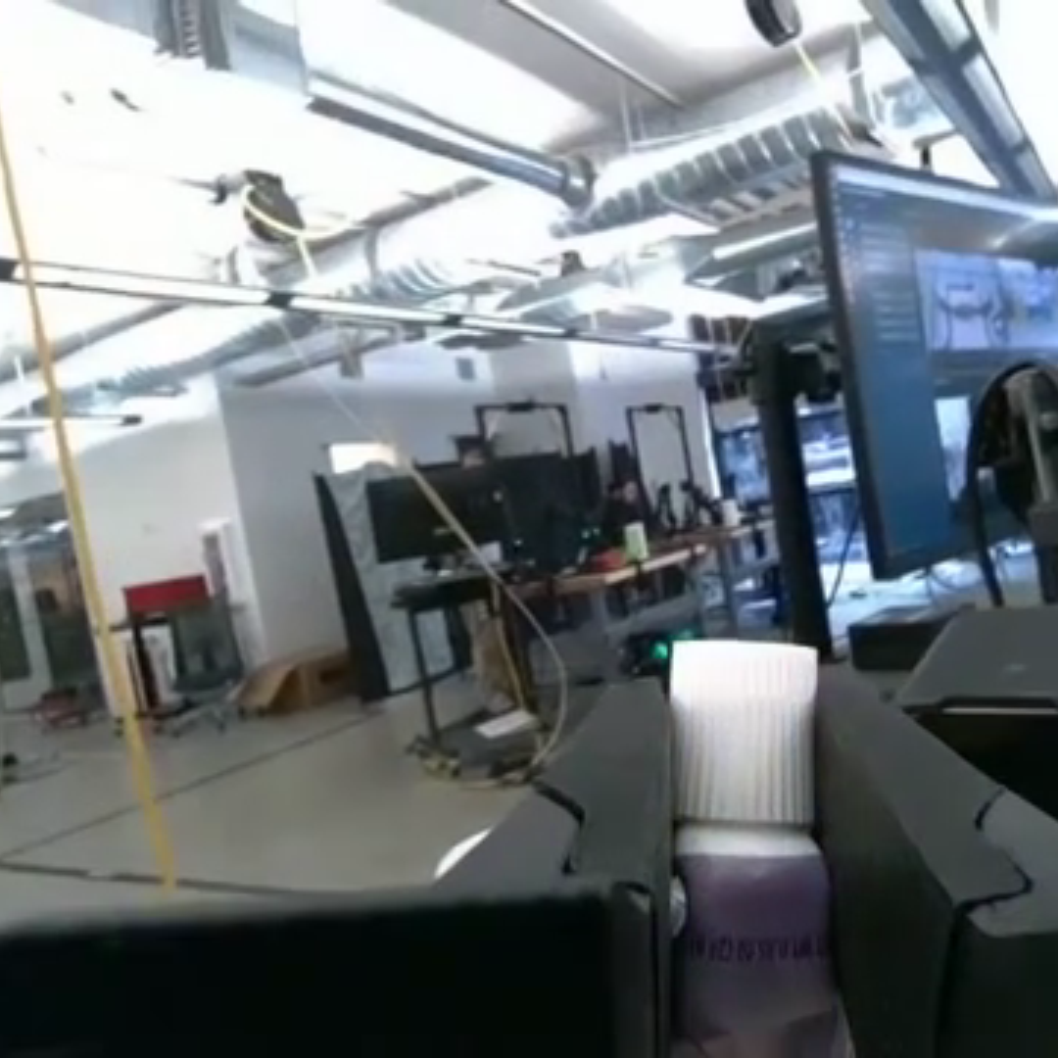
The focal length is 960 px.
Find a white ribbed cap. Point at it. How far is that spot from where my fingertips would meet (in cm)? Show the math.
Where the fingertips would meet: at (739, 705), depth: about 11.0 cm
White ribbed cap: at (745, 686), depth: about 9.7 cm
Forward = object depth - fingertip depth = 9.7 - 11.0 = -1.3 cm
Right of the fingertips: about -0.1 cm
Down from the fingertips: about -0.4 cm
Distance = sqrt(forward^2 + right^2 + down^2) = sqrt((-1.3)^2 + (-0.1)^2 + (-0.4)^2) = 1.4 cm
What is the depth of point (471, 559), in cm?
514.3
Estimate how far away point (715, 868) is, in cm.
8.7
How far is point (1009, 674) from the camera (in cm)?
16.3
